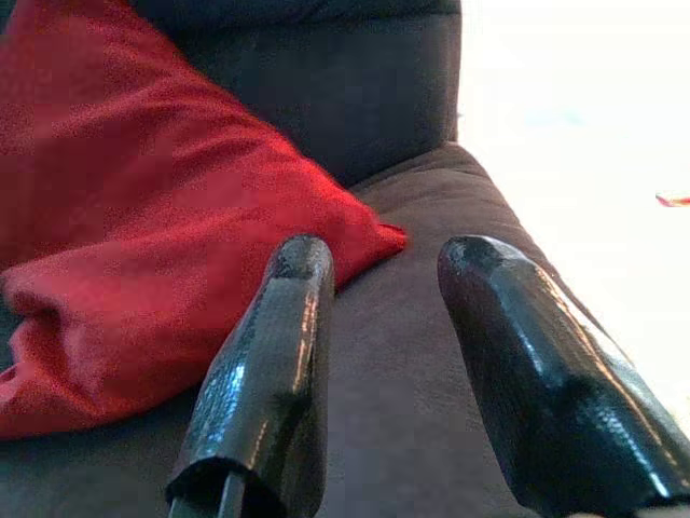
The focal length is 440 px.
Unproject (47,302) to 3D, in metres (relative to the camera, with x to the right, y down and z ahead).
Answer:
(-0.273, 0.045, 0.397)

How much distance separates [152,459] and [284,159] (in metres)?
0.29

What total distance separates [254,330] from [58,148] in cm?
54.8

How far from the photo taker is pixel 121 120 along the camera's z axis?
480 mm

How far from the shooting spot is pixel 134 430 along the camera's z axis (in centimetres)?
34.0

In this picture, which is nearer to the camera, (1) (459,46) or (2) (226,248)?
(2) (226,248)

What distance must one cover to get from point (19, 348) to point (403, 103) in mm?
499

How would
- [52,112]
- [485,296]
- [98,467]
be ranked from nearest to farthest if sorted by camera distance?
[485,296], [98,467], [52,112]

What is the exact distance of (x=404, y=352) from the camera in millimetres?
274

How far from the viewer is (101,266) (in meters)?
0.40

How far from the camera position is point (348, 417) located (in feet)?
0.81

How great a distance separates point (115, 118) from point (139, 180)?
0.257ft

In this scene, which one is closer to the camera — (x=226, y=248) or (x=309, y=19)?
(x=226, y=248)

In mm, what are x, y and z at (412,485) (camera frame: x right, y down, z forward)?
(31, 105, 196)

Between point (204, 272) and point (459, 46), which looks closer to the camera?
point (204, 272)

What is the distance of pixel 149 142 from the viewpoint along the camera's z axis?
1.553 ft

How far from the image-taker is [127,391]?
33.1cm

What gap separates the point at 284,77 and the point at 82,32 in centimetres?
24.4

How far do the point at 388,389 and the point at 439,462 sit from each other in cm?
5.8

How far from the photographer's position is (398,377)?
0.844ft

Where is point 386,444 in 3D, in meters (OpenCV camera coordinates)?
(0.021, 0.096, 0.220)

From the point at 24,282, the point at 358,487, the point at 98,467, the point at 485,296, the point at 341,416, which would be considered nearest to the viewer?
the point at 485,296

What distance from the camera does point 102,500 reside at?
30.0 centimetres
